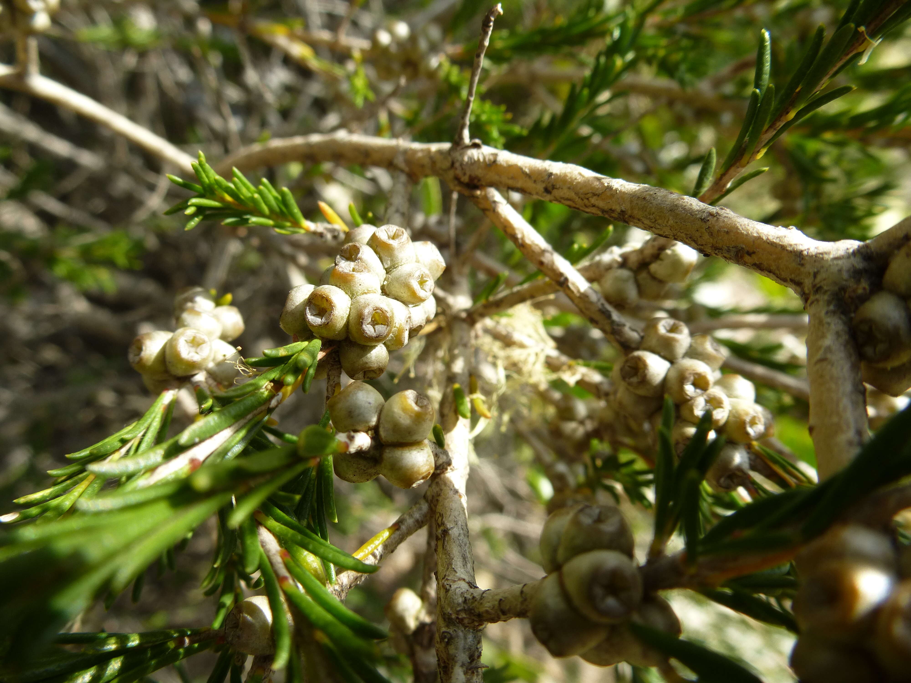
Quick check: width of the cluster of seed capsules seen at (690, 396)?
0.013 meters
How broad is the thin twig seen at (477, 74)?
0.001 meters
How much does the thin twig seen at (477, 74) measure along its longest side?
0.013 meters
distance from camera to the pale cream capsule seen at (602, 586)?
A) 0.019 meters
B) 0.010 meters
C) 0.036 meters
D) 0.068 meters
C)
